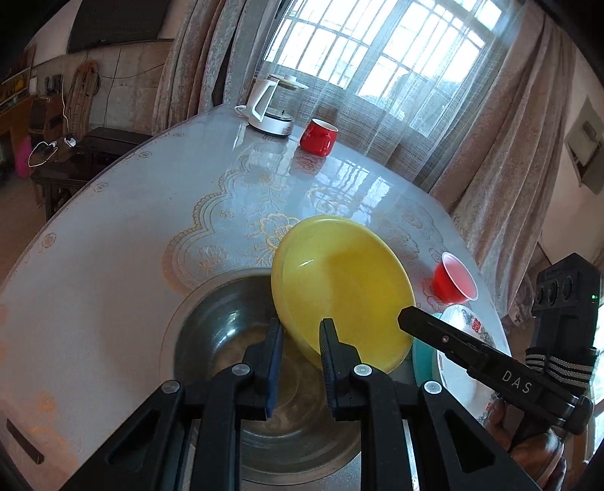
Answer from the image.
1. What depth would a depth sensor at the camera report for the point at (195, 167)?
34.9 cm
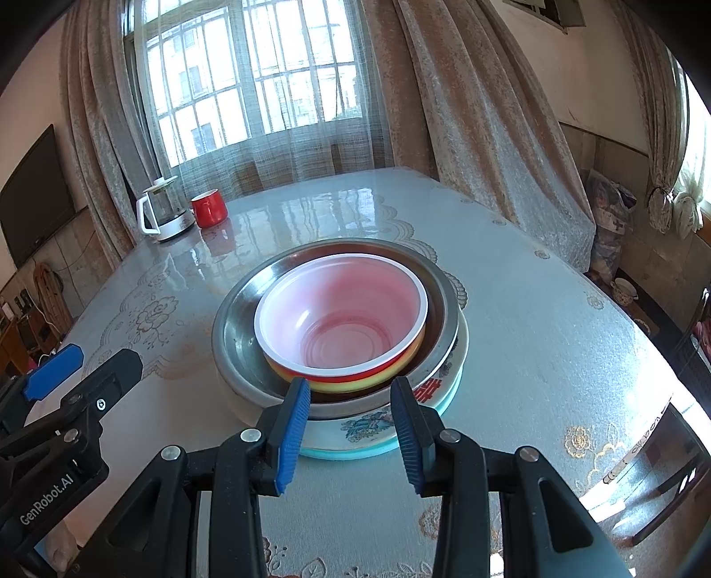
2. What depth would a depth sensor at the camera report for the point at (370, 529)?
13.1 cm
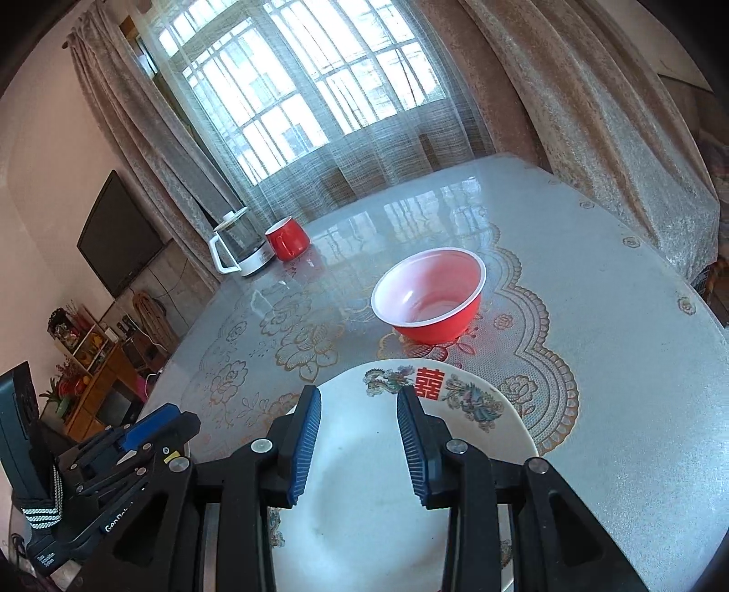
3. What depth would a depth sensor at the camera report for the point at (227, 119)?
104.4 cm
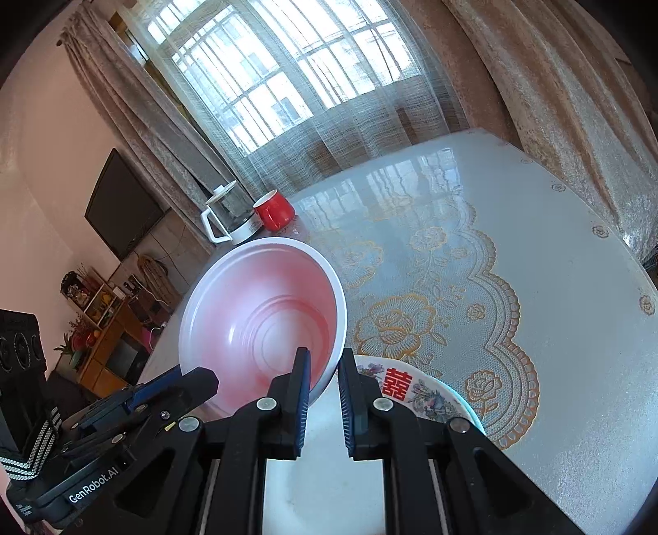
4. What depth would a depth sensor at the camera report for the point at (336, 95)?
80.3 cm
